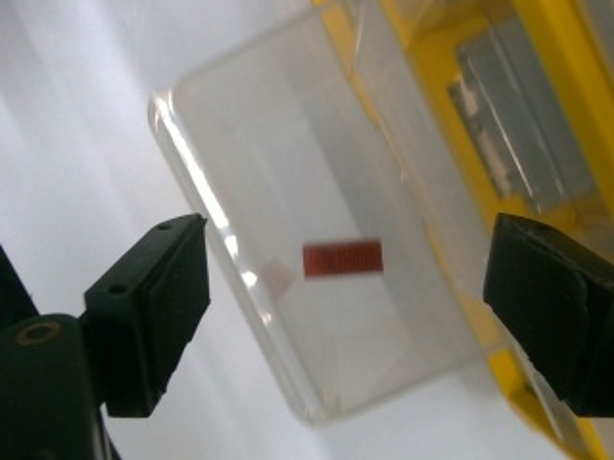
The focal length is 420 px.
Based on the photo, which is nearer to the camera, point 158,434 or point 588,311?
point 588,311

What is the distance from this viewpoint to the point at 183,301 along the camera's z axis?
0.290 ft

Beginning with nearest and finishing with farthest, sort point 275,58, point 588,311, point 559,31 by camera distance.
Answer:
point 588,311 → point 559,31 → point 275,58

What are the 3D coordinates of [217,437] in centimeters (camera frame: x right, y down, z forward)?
(-7.1, 16.6, 33.2)

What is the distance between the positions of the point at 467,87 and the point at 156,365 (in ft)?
0.620

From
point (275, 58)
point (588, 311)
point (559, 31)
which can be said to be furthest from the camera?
point (275, 58)

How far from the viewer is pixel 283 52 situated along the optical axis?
31.1 centimetres

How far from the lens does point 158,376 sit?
7.6cm

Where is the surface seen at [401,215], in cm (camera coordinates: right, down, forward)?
(7.4, -1.1, 32.3)

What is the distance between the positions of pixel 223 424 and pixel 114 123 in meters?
0.250

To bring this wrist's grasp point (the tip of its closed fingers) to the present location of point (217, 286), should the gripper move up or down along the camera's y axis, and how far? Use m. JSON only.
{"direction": "down", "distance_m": 0.038}

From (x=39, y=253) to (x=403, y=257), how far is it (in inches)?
11.14

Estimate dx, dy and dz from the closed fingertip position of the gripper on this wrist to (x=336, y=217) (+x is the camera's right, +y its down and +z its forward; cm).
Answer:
(1.2, -1.6, 21.1)

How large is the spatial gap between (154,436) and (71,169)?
21.9cm

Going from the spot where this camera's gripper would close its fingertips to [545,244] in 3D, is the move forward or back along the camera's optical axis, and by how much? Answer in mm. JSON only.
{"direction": "back", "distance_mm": 28}

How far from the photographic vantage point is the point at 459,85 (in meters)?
0.201

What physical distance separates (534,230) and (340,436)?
11.52 inches

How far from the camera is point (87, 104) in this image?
0.319 m

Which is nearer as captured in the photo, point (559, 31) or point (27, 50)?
point (559, 31)

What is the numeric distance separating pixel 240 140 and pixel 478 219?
0.188 meters

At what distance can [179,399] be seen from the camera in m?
0.331

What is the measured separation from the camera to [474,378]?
32.9 cm

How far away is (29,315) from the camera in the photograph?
0.389 meters

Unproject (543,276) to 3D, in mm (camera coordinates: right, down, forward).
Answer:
(48, 9, 83)

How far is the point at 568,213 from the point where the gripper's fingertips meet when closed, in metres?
0.152

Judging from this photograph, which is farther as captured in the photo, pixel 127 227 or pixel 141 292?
pixel 127 227

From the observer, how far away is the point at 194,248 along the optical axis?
96 millimetres
